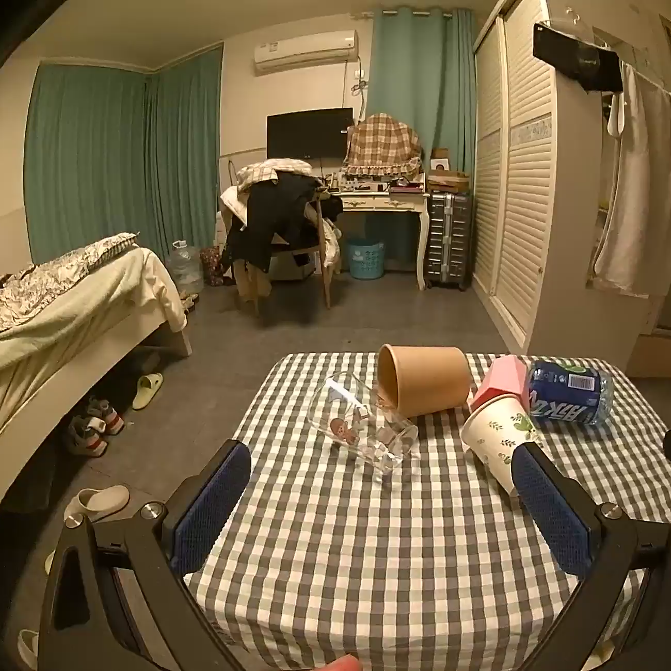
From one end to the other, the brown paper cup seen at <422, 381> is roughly 111mm.
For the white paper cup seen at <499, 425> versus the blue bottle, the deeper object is the blue bottle.
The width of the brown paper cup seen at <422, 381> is 73mm.
